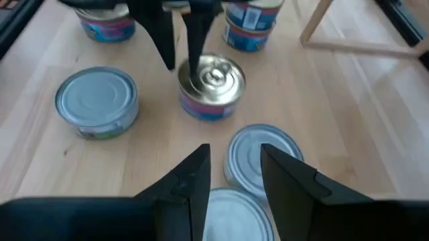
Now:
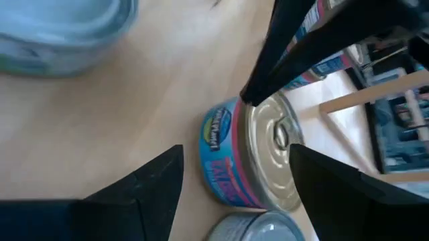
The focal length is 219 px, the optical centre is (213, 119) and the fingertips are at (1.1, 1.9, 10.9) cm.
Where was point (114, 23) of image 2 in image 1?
[131, 94]
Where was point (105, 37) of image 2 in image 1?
[131, 102]
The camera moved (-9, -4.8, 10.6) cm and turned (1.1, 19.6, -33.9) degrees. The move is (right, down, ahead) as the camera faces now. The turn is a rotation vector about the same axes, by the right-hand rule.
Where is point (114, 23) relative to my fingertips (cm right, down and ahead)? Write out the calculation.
Same point in image 1: (131, 94)
Lens distortion: small
Corrected for the turn = (131, 94) rotated by (-1.1, -19.6, 33.9) degrees = (70, 20)
Shift in x = 70 − 114 = -44 px
Pixels from centre = 70 − 213 = -143 px
Depth = (focal length × move right − pixels from centre × move ahead) / shift = (219 × (-9) − (-143) × 10.6) / (-44) = (-1971 − (-1515.8)) / (-44) = -455.2 / (-44) = 10.3 cm
Right of the camera = (x − centre x) × depth / focal length = (114 − 213) × 10.3 / 219 = -4.7 cm
Down from the camera = (y − centre y) × depth / focal length = (23 − 119) × 10.3 / 219 = -4.5 cm
From the fingertips = (right, down, depth) − fingertips = (-4.7, -4.5, 10.3) − (1.1, 1.9, 10.9) = (-5.8, -6.4, -0.6) cm
Between the fingers? no
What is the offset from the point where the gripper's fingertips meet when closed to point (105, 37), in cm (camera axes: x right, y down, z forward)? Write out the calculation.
Same point in image 1: (131, 102)
Lens distortion: small
Corrected for the turn = (131, 102) rotated by (-1.1, -19.6, 33.9) degrees = (64, 27)
Shift in x = 64 − 105 = -41 px
Pixels from centre = 64 − 213 = -149 px
Depth = (focal length × move right − pixels from centre × move ahead) / shift = (219 × (-9) − (-149) × 10.6) / (-41) = (-1971 − (-1579.4)) / (-41) = -391.6 / (-41) = 9.6 cm
Right of the camera = (x − centre x) × depth / focal length = (105 − 213) × 9.6 / 219 = -4.7 cm
Down from the camera = (y − centre y) × depth / focal length = (37 − 119) × 9.6 / 219 = -3.6 cm
From the fingertips = (right, down, depth) − fingertips = (-4.7, -3.6, 9.6) − (1.1, 1.9, 10.9) = (-5.8, -5.5, -1.3) cm
Between the fingers? no
